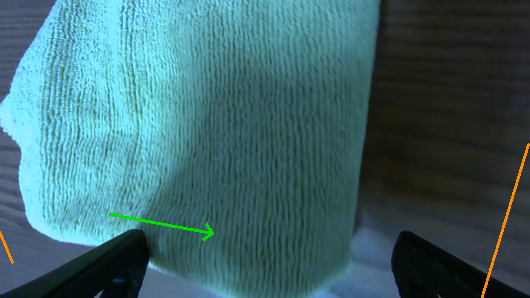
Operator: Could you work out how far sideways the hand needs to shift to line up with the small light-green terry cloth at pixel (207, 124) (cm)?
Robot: 2.1 centimetres left
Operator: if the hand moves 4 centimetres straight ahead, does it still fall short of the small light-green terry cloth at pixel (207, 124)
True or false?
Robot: false
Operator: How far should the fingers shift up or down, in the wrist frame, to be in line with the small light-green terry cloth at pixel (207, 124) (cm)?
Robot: 3.7 centimetres up
